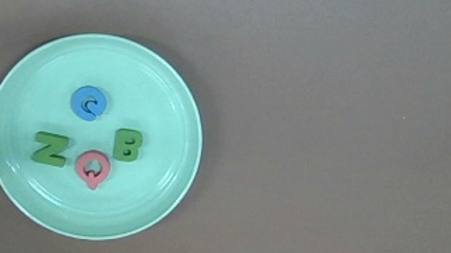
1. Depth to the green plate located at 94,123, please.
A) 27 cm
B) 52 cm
B) 52 cm
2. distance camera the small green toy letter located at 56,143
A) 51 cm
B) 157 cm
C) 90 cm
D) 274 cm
A) 51 cm
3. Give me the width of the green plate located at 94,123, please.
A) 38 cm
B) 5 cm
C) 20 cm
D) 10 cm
C) 20 cm
